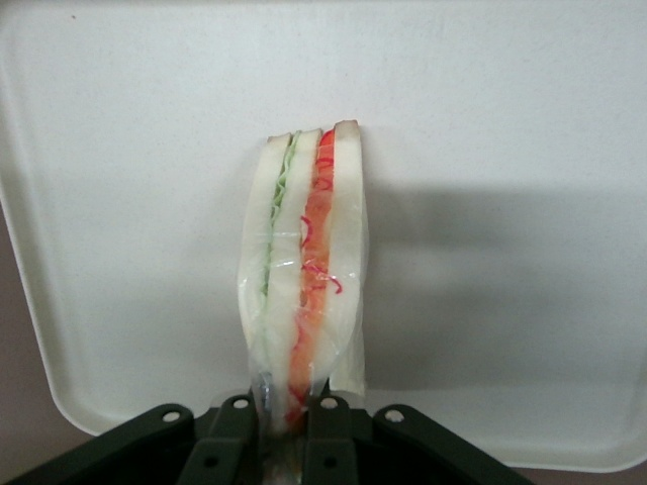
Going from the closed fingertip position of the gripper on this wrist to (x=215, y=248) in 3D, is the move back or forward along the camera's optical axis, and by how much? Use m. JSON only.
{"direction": "forward", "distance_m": 0.060}

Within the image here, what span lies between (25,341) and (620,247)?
0.36m

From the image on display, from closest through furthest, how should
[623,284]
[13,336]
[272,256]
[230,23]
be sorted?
[272,256], [230,23], [623,284], [13,336]

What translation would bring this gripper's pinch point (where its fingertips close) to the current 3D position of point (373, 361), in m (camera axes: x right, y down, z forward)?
(0.041, 0.016, 0.074)

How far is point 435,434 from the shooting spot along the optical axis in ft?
0.33

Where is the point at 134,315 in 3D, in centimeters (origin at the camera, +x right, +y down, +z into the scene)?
(-11.9, 4.2, 24.3)

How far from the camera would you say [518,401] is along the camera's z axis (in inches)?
9.31

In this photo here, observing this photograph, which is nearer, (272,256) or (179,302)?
(272,256)

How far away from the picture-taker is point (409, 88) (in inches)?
7.40

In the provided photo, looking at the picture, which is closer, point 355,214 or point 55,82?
point 355,214

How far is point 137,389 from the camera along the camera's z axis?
0.26 meters

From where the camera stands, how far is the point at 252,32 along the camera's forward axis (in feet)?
0.61

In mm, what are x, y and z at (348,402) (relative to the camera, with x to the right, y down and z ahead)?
(7, 51, 130)

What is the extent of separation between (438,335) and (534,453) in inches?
4.13

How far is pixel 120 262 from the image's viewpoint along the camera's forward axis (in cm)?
23.2

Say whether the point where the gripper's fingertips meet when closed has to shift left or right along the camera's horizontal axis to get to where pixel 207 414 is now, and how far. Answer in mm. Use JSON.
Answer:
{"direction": "left", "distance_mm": 24}

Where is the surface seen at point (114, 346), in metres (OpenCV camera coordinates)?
(-0.136, 0.063, 0.251)

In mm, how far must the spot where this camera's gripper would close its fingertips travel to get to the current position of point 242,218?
93

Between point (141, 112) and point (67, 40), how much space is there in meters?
0.05

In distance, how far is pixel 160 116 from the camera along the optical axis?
0.667 feet

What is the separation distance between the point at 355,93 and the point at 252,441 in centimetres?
15.8

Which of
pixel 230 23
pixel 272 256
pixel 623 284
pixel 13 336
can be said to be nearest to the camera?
pixel 272 256

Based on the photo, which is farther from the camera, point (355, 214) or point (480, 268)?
point (480, 268)

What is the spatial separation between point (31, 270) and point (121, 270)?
0.06 metres

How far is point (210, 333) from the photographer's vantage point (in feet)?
0.79

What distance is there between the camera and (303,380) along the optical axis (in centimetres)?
12.2

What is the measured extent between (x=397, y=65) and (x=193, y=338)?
0.19m
